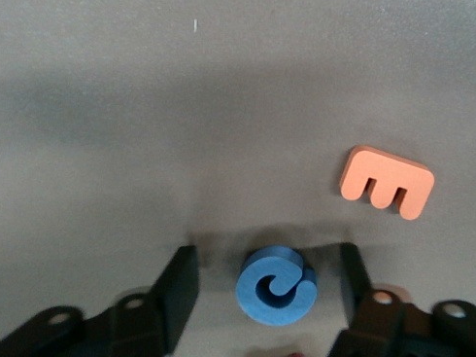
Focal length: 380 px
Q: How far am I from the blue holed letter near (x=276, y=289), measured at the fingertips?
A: 1.7 cm
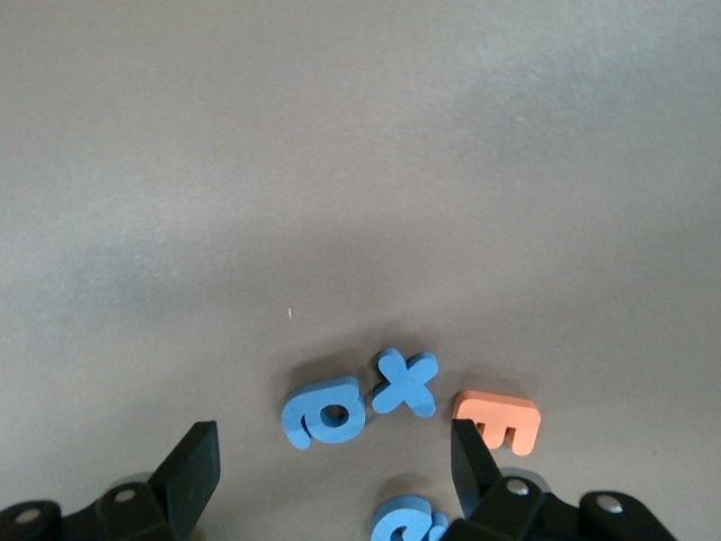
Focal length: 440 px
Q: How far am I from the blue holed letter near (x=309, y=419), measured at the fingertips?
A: 1.1 cm
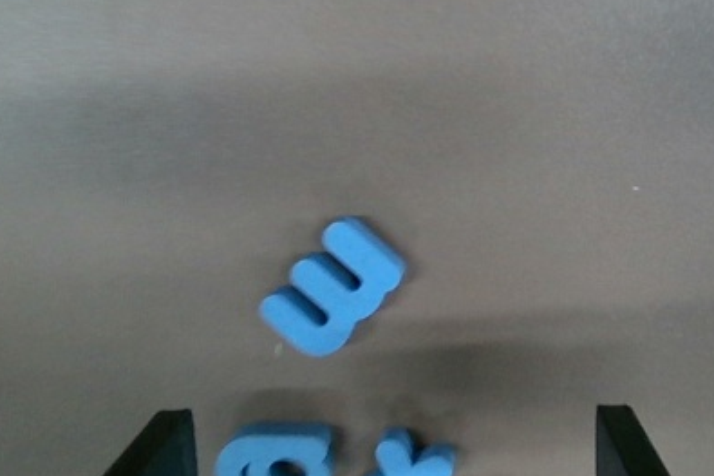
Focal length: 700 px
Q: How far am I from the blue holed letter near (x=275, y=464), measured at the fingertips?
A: 5.9 cm
